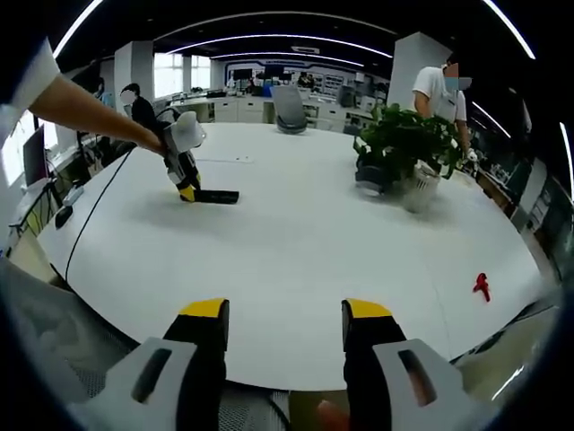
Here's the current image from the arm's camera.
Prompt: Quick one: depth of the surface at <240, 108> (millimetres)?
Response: 2333 millimetres.

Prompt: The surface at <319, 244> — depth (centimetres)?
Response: 35.3 centimetres.

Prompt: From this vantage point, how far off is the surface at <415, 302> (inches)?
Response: 10.0 inches.

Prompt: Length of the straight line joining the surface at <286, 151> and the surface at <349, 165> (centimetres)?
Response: 24.6 centimetres.

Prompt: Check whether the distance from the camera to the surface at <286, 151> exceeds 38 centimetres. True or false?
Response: True.

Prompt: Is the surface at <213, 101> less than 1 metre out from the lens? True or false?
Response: False.

